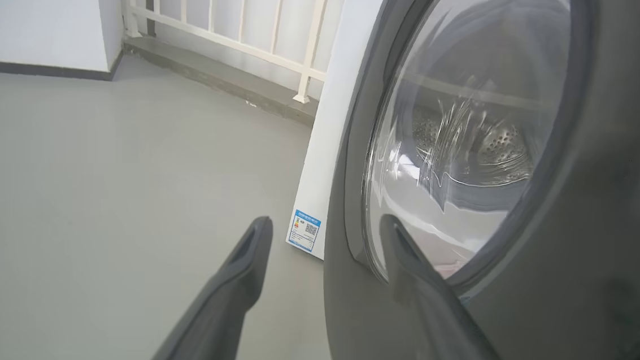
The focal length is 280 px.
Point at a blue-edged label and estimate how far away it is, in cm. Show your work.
Location: (304, 230)
Endpoints: (290, 227), (317, 235)
Size in the image = √((317 − 290)² + (235 − 227)²) = 28 px
Actual size ≈ 7.2 cm
Distance from the camera = focal length × actual size / size in the image = 280 × 7.2 / 28 = 72.0 cm
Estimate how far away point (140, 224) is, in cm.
69.3
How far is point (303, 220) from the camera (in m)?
0.68
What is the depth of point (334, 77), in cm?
49.0
